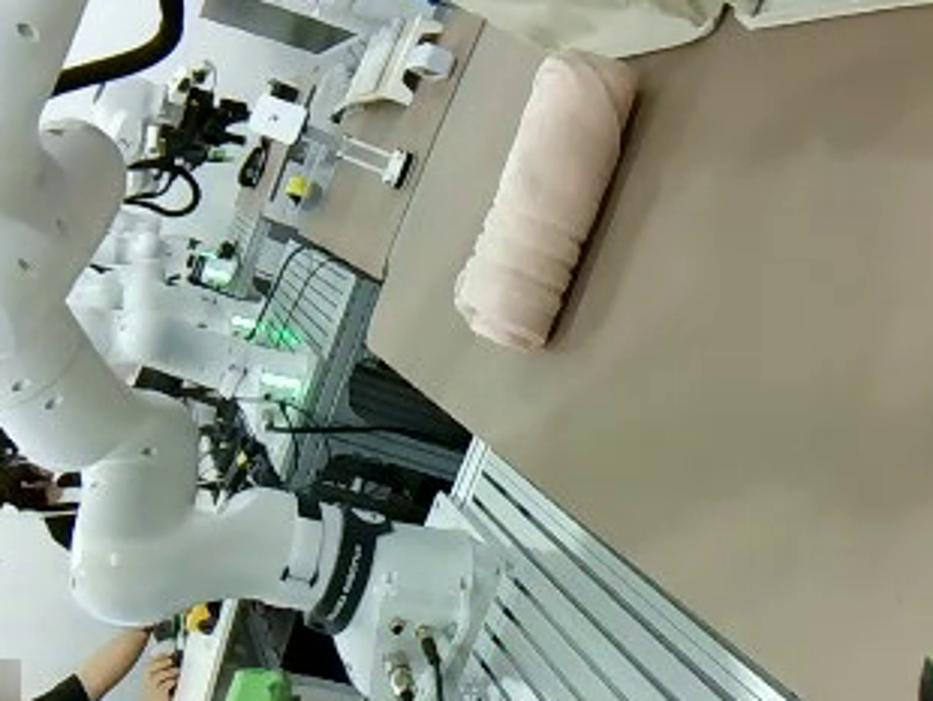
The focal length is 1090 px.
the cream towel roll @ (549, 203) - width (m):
0.073
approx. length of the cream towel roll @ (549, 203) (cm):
21.2
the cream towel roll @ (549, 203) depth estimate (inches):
29.1
